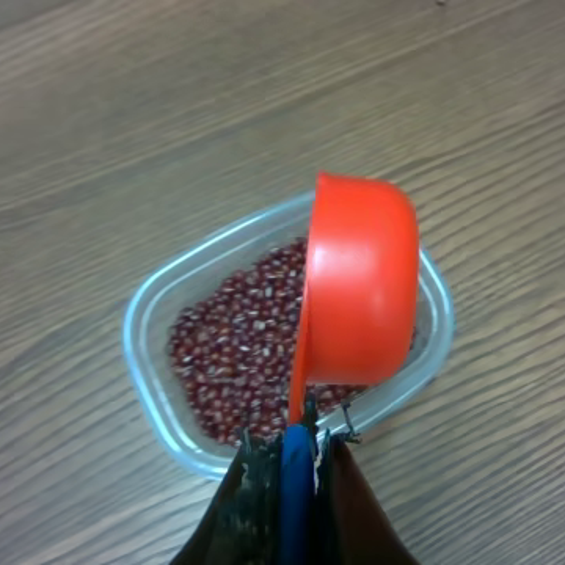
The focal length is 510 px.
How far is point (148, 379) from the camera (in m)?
0.245
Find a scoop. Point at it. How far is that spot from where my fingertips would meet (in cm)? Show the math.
Where the fingertips would meet: at (310, 467), depth ~ 9.5 cm
Scoop: at (358, 298), depth ~ 11.9 cm
Forward = object depth - fingertip depth = 11.9 - 9.5 = 2.4 cm
Right of the fingertips ~ 1.1 cm
Down from the fingertips ~ -3.0 cm
Total distance = sqrt(forward**2 + right**2 + down**2) = sqrt(2.4**2 + 1.1**2 + (-3.0)**2) = 4.0 cm
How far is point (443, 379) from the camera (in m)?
0.315
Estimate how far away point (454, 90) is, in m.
0.381
